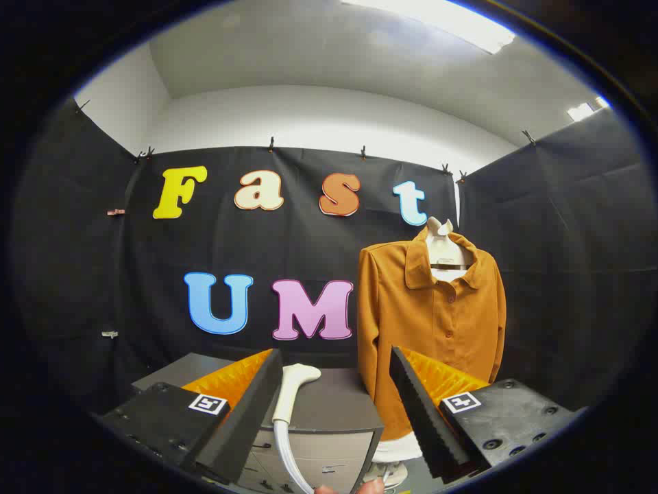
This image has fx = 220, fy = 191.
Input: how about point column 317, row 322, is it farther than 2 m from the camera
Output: no
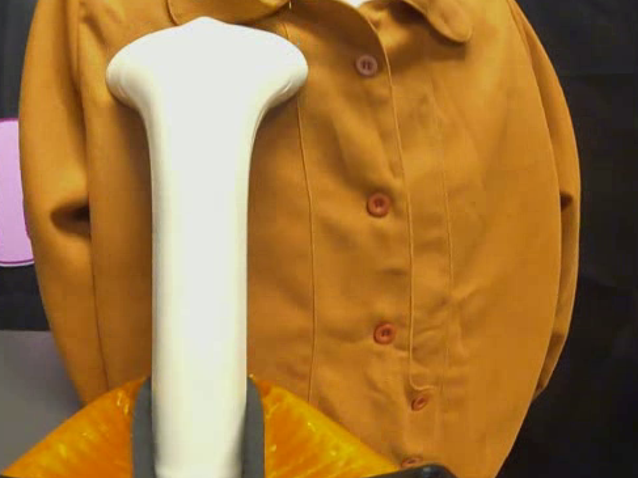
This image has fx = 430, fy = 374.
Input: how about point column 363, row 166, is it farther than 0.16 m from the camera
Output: yes
